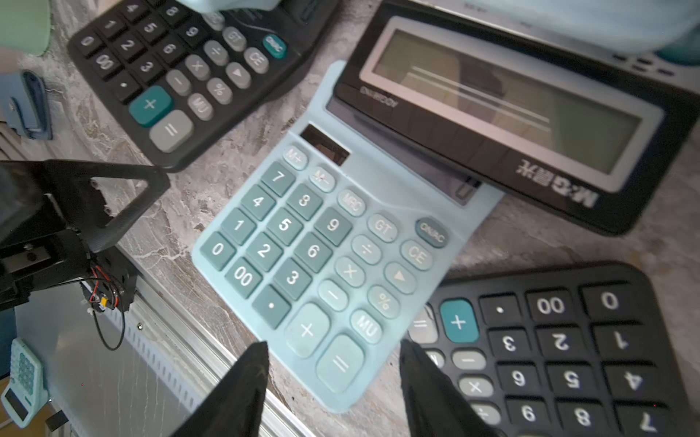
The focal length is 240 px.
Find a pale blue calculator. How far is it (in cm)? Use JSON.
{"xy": [322, 246], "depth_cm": 12.6}
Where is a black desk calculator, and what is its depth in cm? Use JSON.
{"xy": [511, 113], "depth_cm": 10.2}
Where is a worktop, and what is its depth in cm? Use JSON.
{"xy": [212, 181], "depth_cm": 22.8}
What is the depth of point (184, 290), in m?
0.28
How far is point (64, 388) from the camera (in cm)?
50.7
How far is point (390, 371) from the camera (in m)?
0.18
